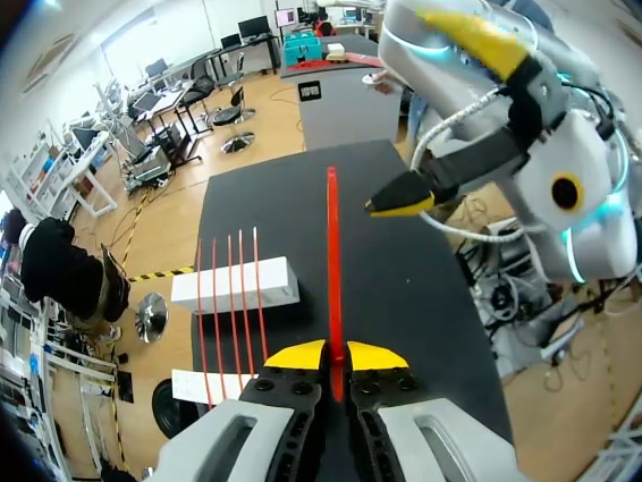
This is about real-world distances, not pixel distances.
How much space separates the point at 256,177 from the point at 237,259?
0.31m

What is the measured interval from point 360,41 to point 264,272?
2.57 meters

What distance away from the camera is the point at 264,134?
7.733ft

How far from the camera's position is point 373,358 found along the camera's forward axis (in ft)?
0.27

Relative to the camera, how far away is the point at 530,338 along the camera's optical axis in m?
0.72

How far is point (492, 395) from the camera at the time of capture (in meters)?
0.34

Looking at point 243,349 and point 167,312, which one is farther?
point 167,312

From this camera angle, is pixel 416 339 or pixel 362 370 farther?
pixel 416 339

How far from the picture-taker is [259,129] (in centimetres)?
243.7

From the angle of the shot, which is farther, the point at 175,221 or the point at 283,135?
the point at 283,135

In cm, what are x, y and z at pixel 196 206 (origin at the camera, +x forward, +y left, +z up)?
(188.2, 108.5, 29.1)

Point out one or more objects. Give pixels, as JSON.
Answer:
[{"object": "red tape", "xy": [331, 254]}]

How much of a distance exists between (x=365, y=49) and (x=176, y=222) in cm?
223.5

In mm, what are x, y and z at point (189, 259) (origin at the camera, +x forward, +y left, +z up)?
(1591, 973, -134)

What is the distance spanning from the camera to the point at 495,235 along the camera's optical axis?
99.5 centimetres

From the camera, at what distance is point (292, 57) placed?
139.3 cm

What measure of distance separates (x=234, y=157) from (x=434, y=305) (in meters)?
2.29

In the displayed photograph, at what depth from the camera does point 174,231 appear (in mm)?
1768
